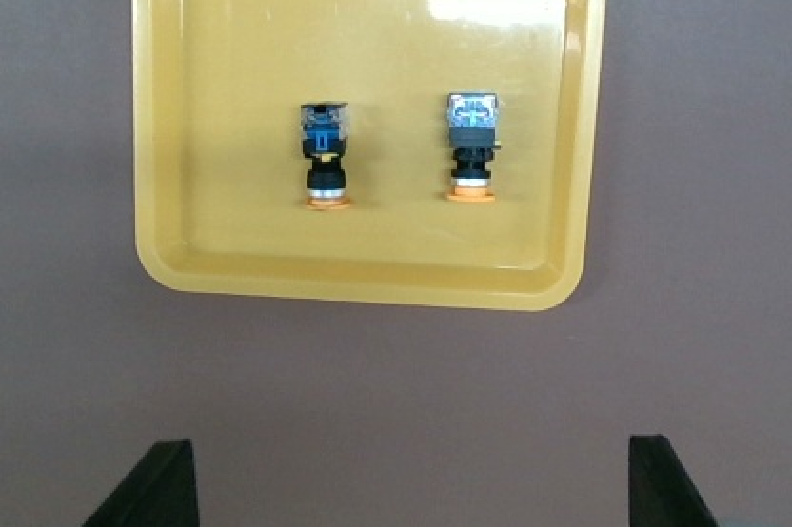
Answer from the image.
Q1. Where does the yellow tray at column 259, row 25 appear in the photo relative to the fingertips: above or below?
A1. above

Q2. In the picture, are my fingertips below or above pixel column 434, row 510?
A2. above

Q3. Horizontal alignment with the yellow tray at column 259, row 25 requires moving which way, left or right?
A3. left

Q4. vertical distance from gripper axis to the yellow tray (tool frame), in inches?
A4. 5.1 inches up

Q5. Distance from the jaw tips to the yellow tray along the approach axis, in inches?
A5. 15.7 inches

